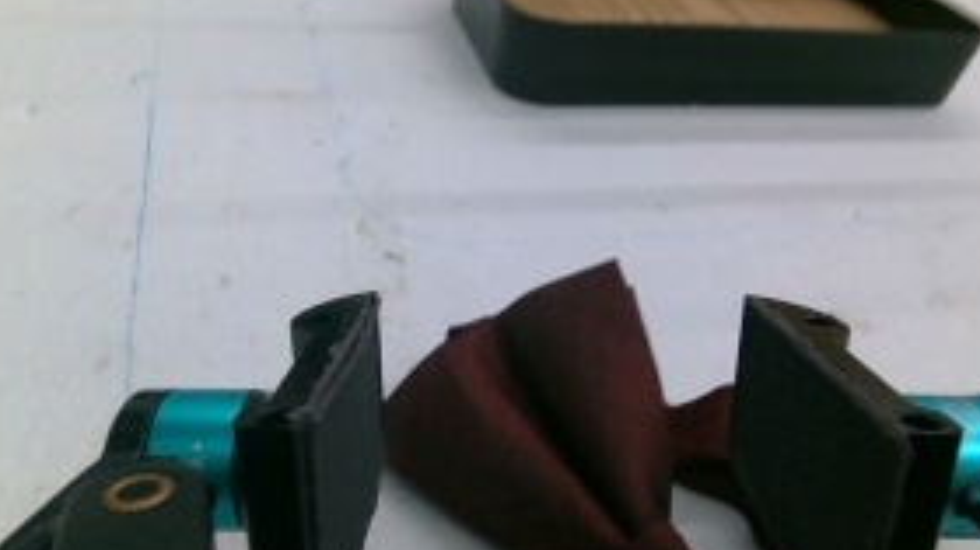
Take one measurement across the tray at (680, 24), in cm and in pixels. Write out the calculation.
Physical span ≈ 19.8 cm
Endpoints: (456, 8), (976, 47)
Apparent span = sqrt((976 - 456)^2 + (47 - 8)^2) = 521 px
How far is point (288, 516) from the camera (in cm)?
7.1
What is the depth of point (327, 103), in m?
0.245
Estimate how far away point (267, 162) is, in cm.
21.6
